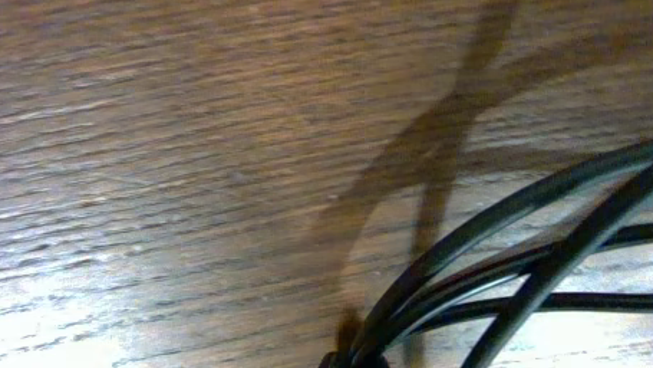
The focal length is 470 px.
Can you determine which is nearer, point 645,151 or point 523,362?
point 645,151

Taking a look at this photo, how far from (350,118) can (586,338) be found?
72 millimetres

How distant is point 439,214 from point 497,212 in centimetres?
1.0

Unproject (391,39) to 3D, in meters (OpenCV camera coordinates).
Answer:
(0.010, -0.022, 0.073)

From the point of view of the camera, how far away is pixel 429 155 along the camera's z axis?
0.262ft

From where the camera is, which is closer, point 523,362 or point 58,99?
point 58,99

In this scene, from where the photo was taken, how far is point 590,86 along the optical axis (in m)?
0.076

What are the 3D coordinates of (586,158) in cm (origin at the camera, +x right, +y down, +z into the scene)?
(4.7, -0.5, 8.1)

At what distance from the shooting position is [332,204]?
83 mm

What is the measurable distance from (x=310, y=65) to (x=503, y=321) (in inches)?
2.43

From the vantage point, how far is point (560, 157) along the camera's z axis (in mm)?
80

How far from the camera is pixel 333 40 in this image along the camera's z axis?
0.073m

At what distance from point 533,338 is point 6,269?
10.4cm

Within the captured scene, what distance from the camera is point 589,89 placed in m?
0.076

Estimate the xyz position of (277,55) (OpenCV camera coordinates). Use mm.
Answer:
(-7, -20, 74)

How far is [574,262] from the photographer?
8.2 centimetres

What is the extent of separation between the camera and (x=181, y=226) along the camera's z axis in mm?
84

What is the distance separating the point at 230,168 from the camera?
80 millimetres

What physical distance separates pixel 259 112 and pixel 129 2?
2.3 centimetres
